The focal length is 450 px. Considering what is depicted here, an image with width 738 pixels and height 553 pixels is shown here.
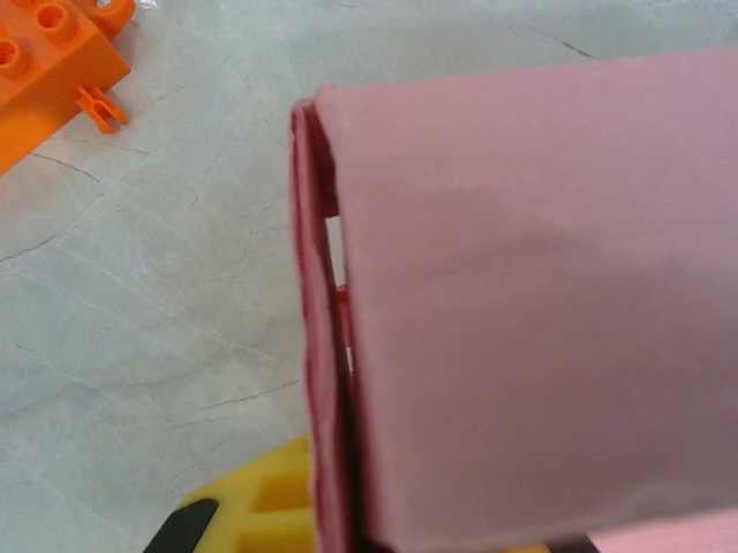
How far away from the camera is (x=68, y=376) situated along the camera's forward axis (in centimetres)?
13.0

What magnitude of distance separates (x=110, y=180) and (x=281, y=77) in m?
0.063

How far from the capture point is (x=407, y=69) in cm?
14.8

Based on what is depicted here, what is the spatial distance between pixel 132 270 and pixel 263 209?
43 millimetres

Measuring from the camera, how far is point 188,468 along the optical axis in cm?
12.6

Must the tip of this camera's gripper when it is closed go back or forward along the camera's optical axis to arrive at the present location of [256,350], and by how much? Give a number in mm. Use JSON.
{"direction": "forward", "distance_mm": 39}

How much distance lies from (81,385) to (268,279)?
0.061 metres

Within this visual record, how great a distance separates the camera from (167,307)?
13.3cm

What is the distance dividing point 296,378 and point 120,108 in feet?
0.338

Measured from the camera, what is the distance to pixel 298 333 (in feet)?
0.434

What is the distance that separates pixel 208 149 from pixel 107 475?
0.327ft

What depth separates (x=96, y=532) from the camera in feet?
0.402

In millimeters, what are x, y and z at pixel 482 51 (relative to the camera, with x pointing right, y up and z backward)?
(40, 75, -149)

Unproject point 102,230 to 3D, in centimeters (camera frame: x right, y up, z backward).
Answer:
(-7.9, 1.4, -13.7)

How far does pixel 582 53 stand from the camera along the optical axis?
0.150 m

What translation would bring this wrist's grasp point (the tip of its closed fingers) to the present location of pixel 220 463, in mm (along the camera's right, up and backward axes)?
(-40, -17, -33)

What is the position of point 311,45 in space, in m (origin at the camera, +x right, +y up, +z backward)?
(-0.017, 0.077, -0.148)

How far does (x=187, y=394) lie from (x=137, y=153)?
7.6 centimetres

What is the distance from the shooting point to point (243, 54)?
14.8cm

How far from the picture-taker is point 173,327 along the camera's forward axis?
13.2cm

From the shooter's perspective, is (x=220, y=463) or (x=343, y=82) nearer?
(x=220, y=463)

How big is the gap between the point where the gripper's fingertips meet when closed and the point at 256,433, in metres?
0.047

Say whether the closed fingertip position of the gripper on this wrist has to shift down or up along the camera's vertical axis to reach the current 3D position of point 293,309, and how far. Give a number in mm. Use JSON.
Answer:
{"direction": "up", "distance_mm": 26}
